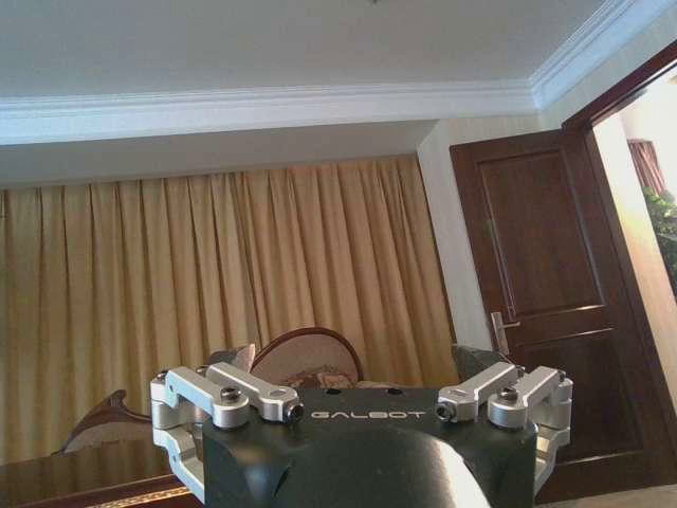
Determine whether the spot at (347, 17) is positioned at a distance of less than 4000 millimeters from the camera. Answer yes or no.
yes

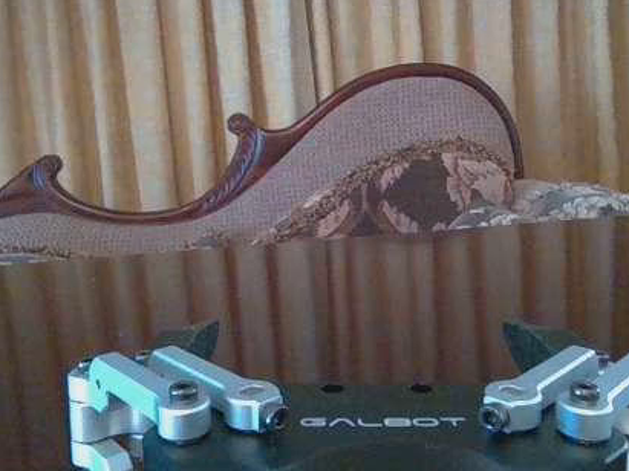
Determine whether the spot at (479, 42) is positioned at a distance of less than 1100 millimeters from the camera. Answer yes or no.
no

